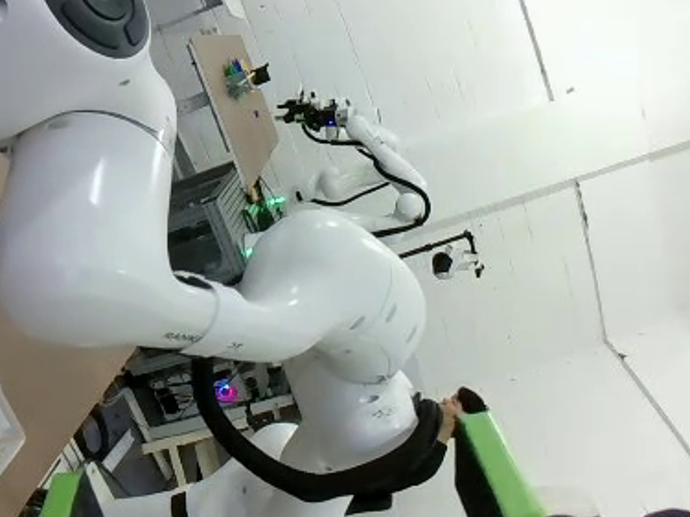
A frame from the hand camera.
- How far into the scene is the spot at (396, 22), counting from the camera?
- The camera is 12.5 ft from the spot at (396, 22).
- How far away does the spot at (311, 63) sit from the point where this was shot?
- 12.8 ft from the camera.
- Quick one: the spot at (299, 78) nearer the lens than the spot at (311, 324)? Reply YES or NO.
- NO
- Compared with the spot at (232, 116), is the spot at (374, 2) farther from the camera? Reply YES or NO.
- YES
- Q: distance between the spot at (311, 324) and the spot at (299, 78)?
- Just about 11.9 ft.
